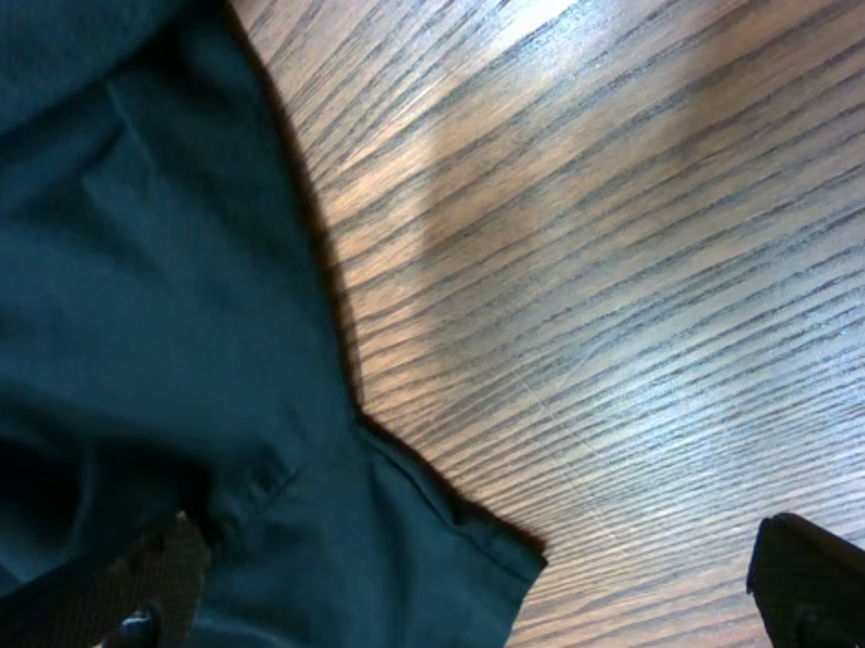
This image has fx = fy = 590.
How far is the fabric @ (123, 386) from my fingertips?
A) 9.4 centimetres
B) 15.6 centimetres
B) 15.6 centimetres
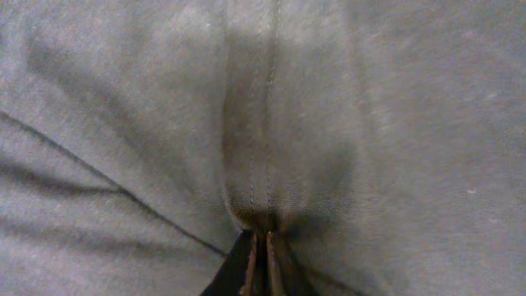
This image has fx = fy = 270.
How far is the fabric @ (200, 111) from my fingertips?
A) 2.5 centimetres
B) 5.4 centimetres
B) 5.4 centimetres
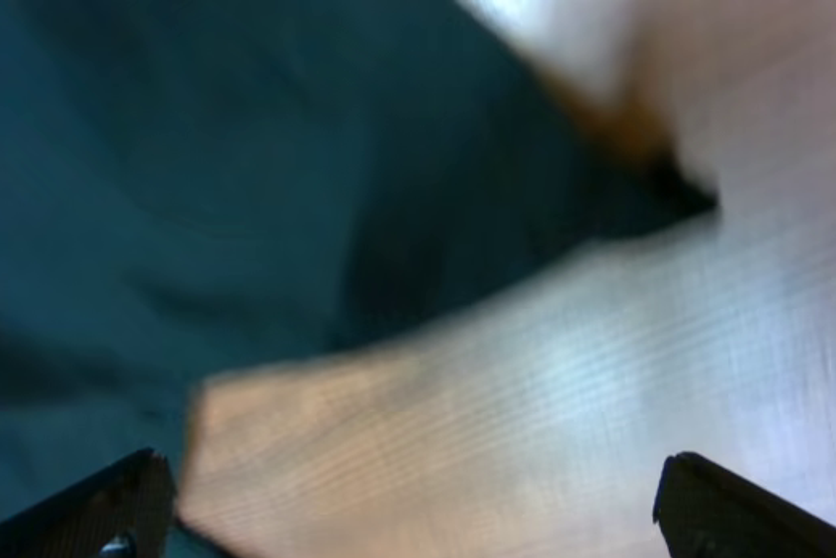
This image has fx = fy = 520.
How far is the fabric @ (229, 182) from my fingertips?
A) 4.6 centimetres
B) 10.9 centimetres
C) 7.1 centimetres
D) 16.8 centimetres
B) 10.9 centimetres
